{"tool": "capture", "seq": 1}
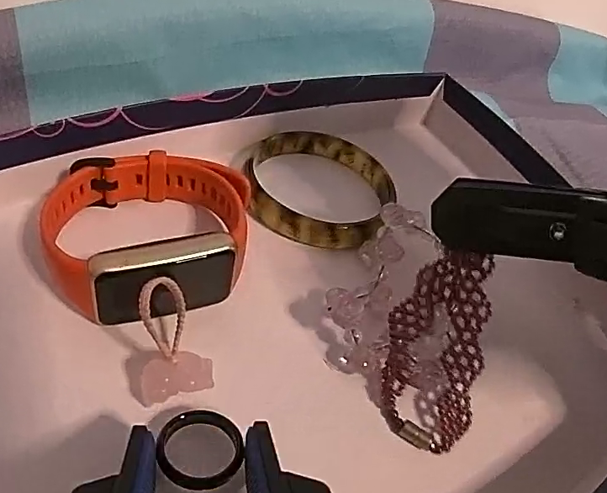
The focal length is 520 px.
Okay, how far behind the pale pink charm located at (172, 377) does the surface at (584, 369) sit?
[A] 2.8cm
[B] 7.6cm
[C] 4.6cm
C
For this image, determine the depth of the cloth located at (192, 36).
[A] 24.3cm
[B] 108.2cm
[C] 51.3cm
A
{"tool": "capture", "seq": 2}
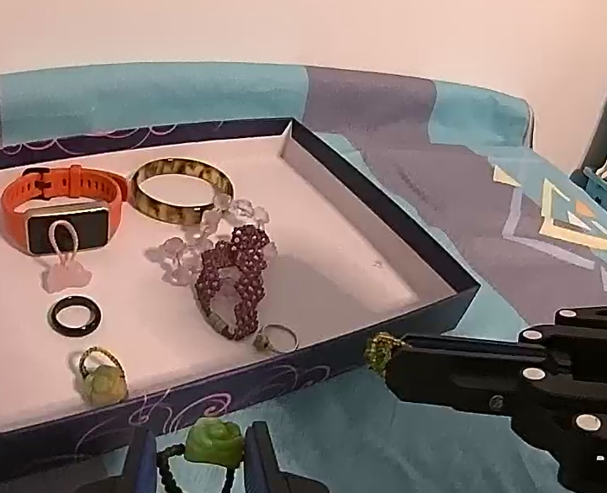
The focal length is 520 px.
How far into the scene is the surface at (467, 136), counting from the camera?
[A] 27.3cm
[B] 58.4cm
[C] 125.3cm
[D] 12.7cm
B
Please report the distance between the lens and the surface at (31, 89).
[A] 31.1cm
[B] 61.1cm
A
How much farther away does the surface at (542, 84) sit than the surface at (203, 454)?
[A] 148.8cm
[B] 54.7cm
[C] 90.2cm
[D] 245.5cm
B
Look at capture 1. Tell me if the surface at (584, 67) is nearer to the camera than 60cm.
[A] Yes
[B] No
A
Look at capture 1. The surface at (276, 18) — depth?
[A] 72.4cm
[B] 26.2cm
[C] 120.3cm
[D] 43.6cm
B
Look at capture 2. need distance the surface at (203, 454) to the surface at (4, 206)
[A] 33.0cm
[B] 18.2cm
B
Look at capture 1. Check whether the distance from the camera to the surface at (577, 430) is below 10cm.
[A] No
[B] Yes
A
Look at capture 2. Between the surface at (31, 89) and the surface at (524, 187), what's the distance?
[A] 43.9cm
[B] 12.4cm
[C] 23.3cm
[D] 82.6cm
A
